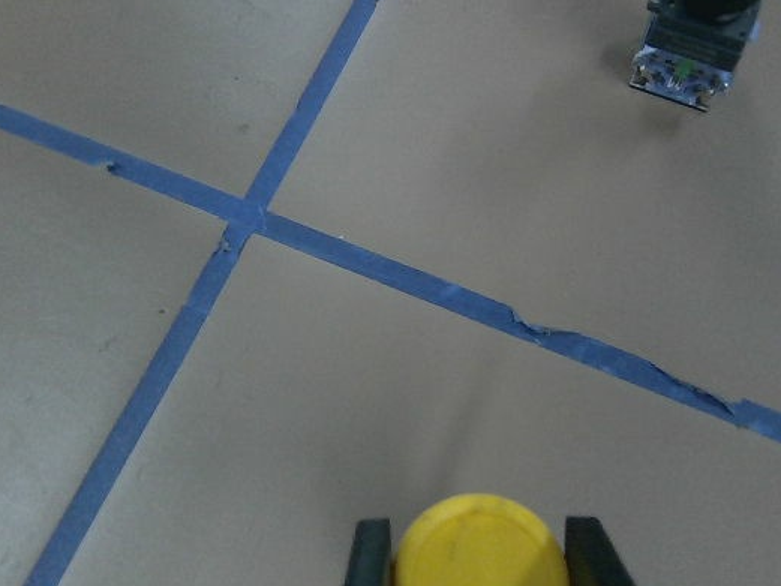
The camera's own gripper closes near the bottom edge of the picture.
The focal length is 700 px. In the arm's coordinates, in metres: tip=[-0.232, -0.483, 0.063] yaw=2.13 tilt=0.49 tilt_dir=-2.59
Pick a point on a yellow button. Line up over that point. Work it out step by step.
Yellow button: at (480, 567)
Going straight down, the gripper lands at: (477, 562)
Offset right in the picture ≈ 0.000 m
Offset up in the picture ≈ -0.001 m
Picture right, in the arm's axes = (cos(yaw), sin(yaw)) = (cos(2.13), sin(2.13)) = (-0.531, 0.848)
Picture up, in the arm's axes = (-sin(yaw), cos(yaw)) = (-0.848, -0.531)
Move = offset right × picture right + offset up × picture up = 0.000 × (-0.531, 0.848) + (-0.001) × (-0.848, -0.531) = (0.001, 0.001) m
Target = tip + move = (-0.232, -0.483) + (0.001, 0.001) = (-0.231, -0.482) m
Distance to move = √(0.001² + 0.001²) = 0.001 m
Already lined up (within 0.02 m)? 0.001 < 0.02, so yes
